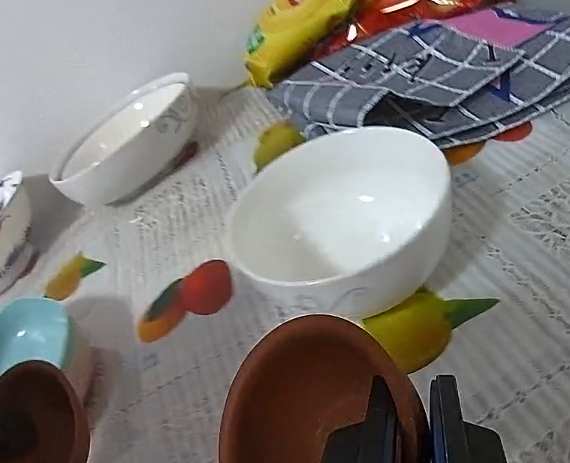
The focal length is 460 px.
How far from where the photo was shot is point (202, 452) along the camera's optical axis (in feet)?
0.762

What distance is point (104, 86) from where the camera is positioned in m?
0.575

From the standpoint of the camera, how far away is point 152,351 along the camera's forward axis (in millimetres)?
307

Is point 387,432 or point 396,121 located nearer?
point 387,432

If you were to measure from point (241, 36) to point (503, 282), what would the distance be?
1.649 ft

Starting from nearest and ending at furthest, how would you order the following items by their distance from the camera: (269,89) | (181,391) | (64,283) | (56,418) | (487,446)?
(487,446) → (56,418) → (181,391) → (64,283) → (269,89)

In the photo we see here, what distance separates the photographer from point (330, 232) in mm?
282

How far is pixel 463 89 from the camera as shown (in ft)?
1.061

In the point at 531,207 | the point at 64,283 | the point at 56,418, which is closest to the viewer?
the point at 56,418

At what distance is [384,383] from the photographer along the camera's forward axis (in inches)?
4.21

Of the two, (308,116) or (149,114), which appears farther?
(149,114)

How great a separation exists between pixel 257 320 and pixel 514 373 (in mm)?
156

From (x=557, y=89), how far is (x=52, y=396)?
39.1 centimetres

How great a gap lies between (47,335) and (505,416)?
1.099 feet

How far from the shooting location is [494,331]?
8.09 inches

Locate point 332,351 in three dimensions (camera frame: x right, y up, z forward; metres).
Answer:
(0.013, -0.033, 0.125)

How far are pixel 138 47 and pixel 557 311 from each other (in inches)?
22.46

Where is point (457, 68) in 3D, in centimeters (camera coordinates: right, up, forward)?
(13.8, 14.1, 35.6)

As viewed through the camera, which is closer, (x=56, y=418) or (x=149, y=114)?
(x=56, y=418)

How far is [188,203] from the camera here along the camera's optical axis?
0.427 metres

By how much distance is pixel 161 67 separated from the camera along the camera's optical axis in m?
0.584

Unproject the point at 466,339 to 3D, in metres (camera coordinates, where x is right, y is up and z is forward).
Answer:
(0.088, -0.053, 0.210)

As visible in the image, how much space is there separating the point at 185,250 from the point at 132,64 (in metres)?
0.333
